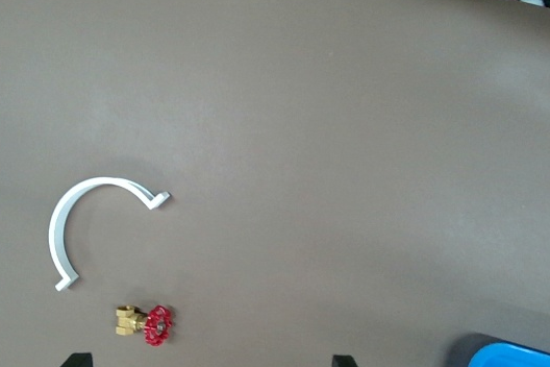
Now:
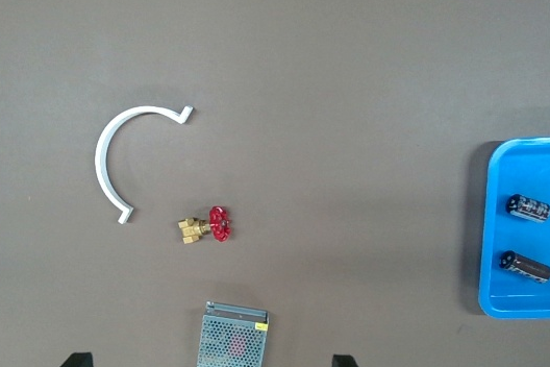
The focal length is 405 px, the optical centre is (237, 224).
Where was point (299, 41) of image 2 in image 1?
[301, 162]
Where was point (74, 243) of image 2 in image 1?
[7, 291]
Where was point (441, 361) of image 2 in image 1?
out of view
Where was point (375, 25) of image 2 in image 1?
[387, 171]
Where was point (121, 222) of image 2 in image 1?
[58, 289]
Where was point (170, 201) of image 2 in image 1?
[117, 282]
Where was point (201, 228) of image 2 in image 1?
[137, 324]
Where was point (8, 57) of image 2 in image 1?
[4, 86]
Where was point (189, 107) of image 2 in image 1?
[165, 194]
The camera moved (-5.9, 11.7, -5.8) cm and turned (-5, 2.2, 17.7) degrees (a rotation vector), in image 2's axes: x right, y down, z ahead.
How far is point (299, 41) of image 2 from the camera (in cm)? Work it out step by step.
Same point in image 1: (301, 162)
Lens distortion: small
Without the rotation = (301, 162) rotated by (5, -2.2, -17.7) degrees = (259, 112)
Disparity in y = 112 - 41 = 71 px
Pixels from centre = 112 - 224 = -112 px
Depth = (focal length * move down - pixels from centre * move ahead) / disparity = (405 * 11.7 - (-112) * (-5.8)) / 71 = (4738.5 - 649.6) / 71 = 4088.9 / 71 = 57.6 cm
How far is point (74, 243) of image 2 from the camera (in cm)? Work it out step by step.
Same point in image 1: (7, 291)
Lens distortion: small
Without the rotation = (7, 291) rotated by (5, -2.2, -17.7) degrees = (17, 326)
Disparity in y = 326 - 243 = 83 px
Pixels from centre = 326 - 224 = 102 px
Depth = (focal length * move down - pixels from centre * move ahead) / disparity = (405 * 11.7 - 102 * (-5.8)) / 83 = (4738.5 - (-591.6)) / 83 = 5330.1 / 83 = 64.2 cm
